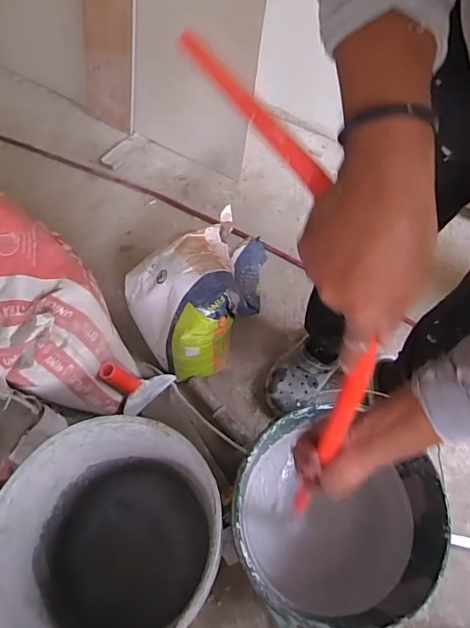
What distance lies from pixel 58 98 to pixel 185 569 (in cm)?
156.7

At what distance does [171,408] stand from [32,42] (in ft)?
4.649

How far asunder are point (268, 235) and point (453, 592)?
2.964 feet

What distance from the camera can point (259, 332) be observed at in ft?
3.707

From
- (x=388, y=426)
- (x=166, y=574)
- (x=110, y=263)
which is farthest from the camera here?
(x=110, y=263)

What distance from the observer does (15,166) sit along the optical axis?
1.381 meters

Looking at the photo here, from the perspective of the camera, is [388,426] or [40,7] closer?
[388,426]

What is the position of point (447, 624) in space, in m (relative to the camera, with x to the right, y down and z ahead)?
(0.395, 0.574, 0.814)

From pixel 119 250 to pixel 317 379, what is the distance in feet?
2.124

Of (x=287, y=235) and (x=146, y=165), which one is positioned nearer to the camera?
(x=287, y=235)

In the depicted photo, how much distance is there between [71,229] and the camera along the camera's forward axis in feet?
4.159

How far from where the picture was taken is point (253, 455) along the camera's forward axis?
65.8 centimetres

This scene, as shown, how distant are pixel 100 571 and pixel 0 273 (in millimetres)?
507

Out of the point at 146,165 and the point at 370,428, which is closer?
the point at 370,428

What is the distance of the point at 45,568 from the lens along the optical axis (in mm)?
718

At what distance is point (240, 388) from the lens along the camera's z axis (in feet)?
3.402

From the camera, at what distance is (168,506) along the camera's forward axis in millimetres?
897

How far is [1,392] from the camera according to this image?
0.714m

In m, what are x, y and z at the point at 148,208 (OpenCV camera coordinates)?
(-0.253, -0.311, 1.301)

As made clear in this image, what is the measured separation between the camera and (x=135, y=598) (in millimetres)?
692

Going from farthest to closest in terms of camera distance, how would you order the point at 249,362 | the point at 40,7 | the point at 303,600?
the point at 40,7, the point at 249,362, the point at 303,600

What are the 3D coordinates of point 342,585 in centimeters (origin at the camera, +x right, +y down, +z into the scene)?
(18.3, 45.9, 74.8)

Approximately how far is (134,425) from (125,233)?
724 millimetres
